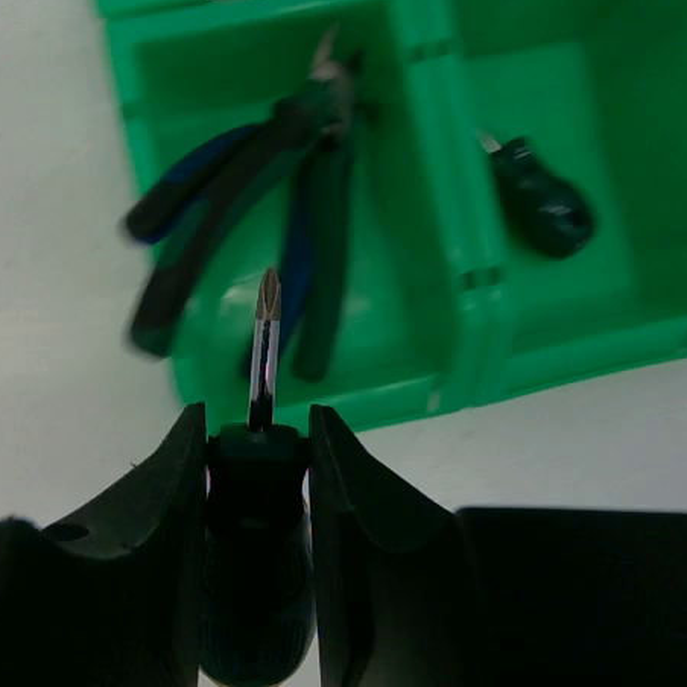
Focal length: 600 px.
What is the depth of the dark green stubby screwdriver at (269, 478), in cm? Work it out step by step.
True size: about 1.8 cm
Opposite edges: (210, 478), (303, 478)
Size in pixels = 303 - 210 = 93 px
Depth = focal length * true size / size in pixels = 600 * 1.8 / 93 = 11.6 cm
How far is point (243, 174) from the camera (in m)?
0.228
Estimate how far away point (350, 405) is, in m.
0.261
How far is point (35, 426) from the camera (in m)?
0.291
